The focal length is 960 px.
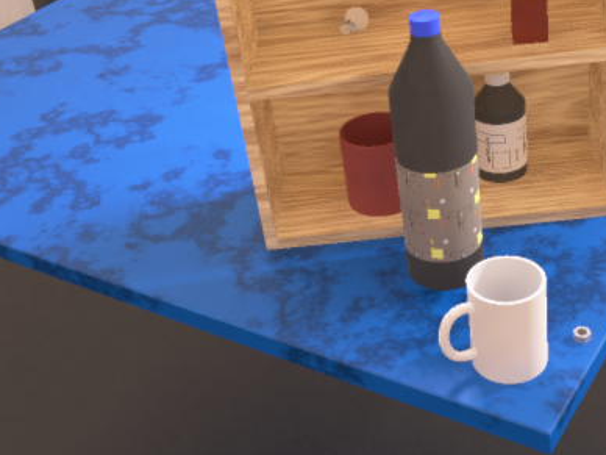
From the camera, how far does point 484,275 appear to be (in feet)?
3.143

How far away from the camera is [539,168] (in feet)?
4.050

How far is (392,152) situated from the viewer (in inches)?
45.24

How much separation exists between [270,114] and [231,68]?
191mm

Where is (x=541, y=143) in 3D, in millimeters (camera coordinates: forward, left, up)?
(1277, -318, 113)

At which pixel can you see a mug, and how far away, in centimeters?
(503, 326), 90.7 centimeters

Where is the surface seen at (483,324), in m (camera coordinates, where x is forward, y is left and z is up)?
(0.920, -0.173, -0.092)

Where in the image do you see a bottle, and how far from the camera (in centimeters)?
(436, 158), 98.6 centimeters

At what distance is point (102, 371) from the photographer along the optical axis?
2.262 meters

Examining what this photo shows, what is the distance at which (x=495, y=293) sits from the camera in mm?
974

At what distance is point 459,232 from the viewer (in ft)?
3.412

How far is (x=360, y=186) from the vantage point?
1183mm

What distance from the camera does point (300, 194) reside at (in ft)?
4.161

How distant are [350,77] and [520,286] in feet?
0.978

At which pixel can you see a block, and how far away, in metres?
[528, 14], 1.049 metres
